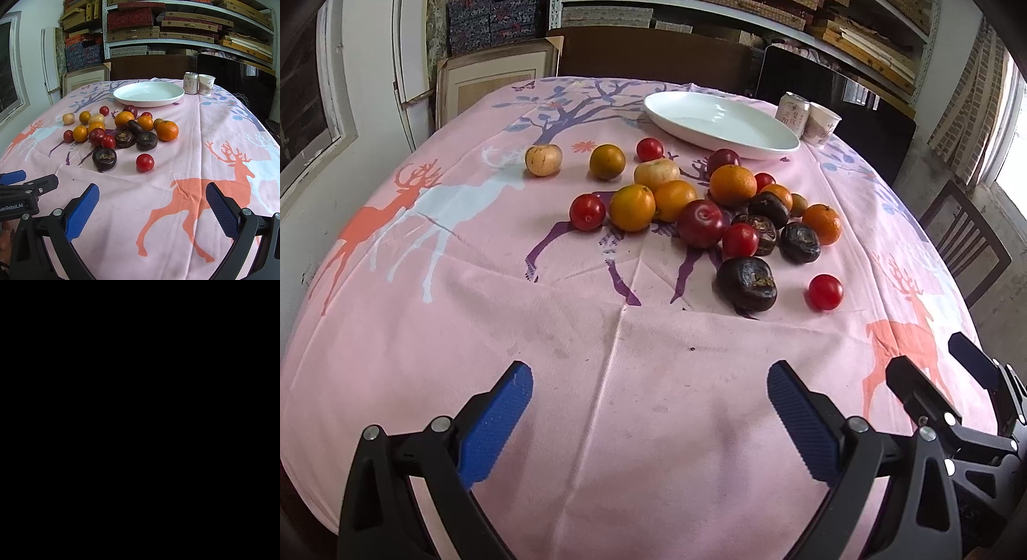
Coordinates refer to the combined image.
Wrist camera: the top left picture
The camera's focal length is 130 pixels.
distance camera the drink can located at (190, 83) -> About 47.4 cm.
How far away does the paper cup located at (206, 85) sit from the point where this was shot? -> About 45.3 cm.
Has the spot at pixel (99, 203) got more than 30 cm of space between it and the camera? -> Nope.
